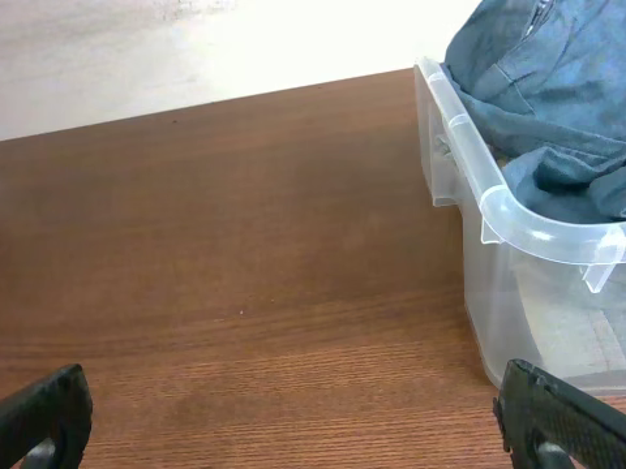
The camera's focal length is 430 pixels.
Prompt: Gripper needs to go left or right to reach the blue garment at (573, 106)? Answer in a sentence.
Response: To reach the blue garment at (573, 106), the hand has to go right.

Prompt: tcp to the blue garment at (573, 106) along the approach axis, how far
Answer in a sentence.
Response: The remaining forward travel before the fingers are even with the blue garment at (573, 106) is 16.0 centimetres.

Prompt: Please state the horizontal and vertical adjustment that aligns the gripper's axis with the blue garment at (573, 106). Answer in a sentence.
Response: It's 14.6 centimetres to the right and 3.6 centimetres up in the gripper's frame.

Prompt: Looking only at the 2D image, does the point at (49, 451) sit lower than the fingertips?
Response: Yes.

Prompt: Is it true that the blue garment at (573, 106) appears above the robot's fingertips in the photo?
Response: Yes.

